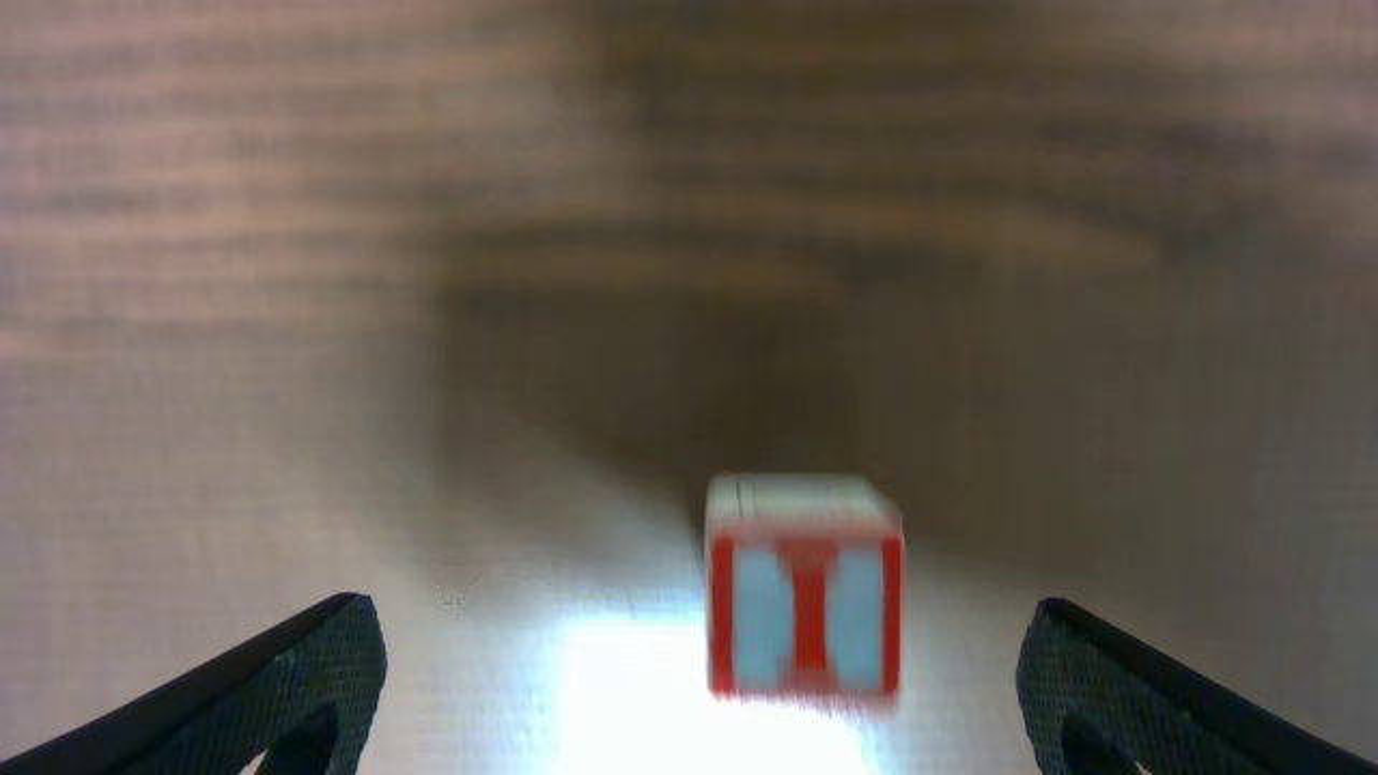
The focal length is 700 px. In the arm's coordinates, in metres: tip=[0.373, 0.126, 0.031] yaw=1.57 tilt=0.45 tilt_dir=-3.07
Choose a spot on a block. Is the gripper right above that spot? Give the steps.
Block: at (806, 534)
Where the gripper would land: (691, 608)
Error right in the image ≈ 0.017 m
Error up in the image ≈ 0.011 m
Image right, in the arm's axes = (cos(yaw), sin(yaw)) = (cos(1.57), sin(1.57)) = (0.001, 1.000)
Image up, in the arm's axes = (-sin(yaw), cos(yaw)) = (-1.000, 0.001)
Move = error right * image right + error up * image up = 0.017 * (0.001, 1.000) + 0.011 * (-1.000, 0.001) = (-0.011, 0.017) m
New position = tip + move = (0.373, 0.126) + (-0.011, 0.017) = (0.362, 0.143) m
Distance to move = sqrt((-0.011)^2 + 0.017^2) = 0.02025 m
Lined up (within 0.02 m)? 0.02025 >= 0.02, so no
